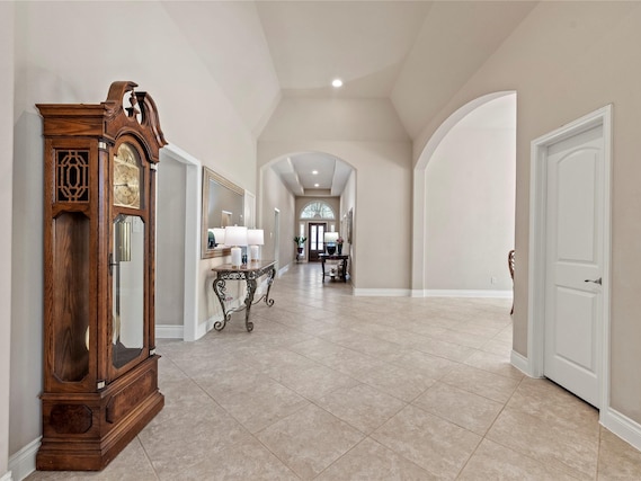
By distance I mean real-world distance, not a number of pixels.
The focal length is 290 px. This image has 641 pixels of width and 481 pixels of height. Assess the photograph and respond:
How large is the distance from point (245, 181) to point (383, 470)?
4.83 metres

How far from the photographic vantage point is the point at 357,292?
247 inches

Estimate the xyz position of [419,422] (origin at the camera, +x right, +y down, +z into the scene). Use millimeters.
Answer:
(644, 1183, 1904)

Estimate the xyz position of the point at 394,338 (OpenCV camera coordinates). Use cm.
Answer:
(91, 120, 360)

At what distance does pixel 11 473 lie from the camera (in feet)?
4.51

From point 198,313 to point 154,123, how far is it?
230cm

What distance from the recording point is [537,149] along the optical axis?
8.53 ft

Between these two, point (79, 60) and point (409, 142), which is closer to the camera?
point (79, 60)

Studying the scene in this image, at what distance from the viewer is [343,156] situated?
246 inches

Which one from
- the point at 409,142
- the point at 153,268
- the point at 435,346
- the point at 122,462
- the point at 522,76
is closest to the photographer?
the point at 122,462

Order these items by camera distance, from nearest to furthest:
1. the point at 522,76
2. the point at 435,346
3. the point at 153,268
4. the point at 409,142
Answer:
the point at 153,268 < the point at 522,76 < the point at 435,346 < the point at 409,142

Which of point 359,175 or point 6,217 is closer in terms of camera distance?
point 6,217

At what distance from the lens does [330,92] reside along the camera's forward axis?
5537mm

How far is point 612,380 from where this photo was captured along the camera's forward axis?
73.4 inches

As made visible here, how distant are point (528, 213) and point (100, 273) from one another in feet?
10.8

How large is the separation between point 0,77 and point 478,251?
273 inches

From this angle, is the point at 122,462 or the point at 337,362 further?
the point at 337,362

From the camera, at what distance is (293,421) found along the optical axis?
1.92 m

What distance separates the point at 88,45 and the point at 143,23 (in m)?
0.76

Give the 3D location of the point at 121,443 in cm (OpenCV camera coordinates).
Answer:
(-110, 112, 164)

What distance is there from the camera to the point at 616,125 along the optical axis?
6.11 feet

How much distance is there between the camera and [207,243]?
3765 millimetres

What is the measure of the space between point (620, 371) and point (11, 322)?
3382mm
